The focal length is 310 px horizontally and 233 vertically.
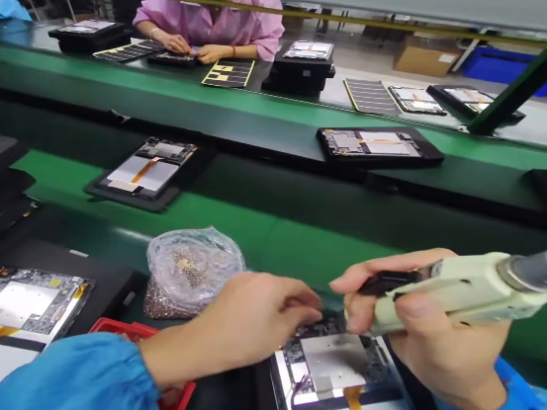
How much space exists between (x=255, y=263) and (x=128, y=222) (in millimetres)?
218

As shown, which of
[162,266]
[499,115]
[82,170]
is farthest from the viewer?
[499,115]

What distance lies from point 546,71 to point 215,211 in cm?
80.0

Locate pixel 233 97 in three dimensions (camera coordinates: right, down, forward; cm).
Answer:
(-11.3, -40.2, 84.3)

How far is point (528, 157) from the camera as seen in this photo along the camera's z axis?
78.3 cm

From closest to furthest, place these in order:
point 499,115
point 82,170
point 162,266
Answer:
point 162,266, point 82,170, point 499,115

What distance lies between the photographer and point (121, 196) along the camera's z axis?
0.52 meters

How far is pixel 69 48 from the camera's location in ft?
3.16

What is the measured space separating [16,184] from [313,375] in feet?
1.44

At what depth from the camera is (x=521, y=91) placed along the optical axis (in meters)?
0.73

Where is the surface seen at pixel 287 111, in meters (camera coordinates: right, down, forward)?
(0.036, -0.331, 0.819)

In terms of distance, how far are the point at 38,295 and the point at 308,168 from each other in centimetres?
52.7

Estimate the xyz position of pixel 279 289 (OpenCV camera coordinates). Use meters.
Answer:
(0.004, 0.089, 0.265)

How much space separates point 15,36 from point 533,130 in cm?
202.1

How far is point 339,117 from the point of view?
0.81 metres

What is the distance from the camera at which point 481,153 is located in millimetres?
771

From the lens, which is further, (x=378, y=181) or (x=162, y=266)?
(x=378, y=181)

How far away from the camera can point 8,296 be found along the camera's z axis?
0.33 m

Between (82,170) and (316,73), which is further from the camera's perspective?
(316,73)

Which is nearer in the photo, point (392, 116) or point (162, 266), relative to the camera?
point (162, 266)

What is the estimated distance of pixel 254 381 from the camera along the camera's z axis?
30.6cm

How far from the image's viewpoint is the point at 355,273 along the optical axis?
0.22m

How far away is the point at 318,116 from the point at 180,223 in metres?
0.54
